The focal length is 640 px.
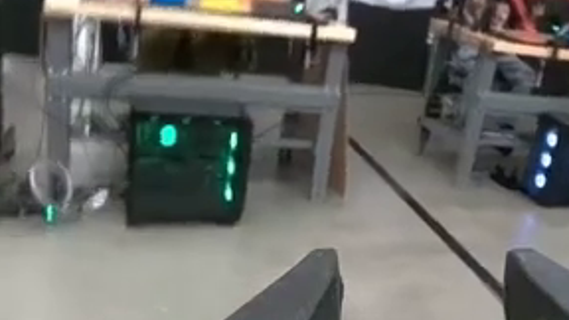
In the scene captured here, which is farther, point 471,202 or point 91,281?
point 471,202

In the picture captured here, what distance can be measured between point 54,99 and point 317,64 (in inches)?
34.81

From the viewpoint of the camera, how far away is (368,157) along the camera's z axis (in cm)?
298.4

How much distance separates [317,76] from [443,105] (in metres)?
1.202

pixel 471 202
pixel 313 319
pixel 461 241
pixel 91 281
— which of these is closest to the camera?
pixel 313 319

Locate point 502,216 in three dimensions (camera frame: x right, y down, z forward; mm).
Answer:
(853, 219, 2408)

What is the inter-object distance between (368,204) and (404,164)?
50.3cm

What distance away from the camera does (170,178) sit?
7.165 ft

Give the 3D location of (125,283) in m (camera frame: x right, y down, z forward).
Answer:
(-0.449, 0.356, 1.906)

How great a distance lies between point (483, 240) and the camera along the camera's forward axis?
2213 mm

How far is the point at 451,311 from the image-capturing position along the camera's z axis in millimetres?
1795

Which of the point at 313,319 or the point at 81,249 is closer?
the point at 313,319

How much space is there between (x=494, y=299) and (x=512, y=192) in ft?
3.024

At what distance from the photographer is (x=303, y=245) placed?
2.143 meters

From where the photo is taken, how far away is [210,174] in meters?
2.212

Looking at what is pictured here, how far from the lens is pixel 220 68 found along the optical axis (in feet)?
7.730

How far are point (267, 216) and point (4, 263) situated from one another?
0.847 metres

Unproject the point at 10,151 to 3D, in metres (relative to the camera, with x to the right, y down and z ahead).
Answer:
(-1.069, -0.034, 2.678)

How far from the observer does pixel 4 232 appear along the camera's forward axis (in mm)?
2151

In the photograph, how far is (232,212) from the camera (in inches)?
89.72

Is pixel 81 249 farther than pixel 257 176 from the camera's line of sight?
No

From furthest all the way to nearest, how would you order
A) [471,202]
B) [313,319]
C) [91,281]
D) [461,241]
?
[471,202]
[461,241]
[91,281]
[313,319]

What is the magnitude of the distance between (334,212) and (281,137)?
0.353m
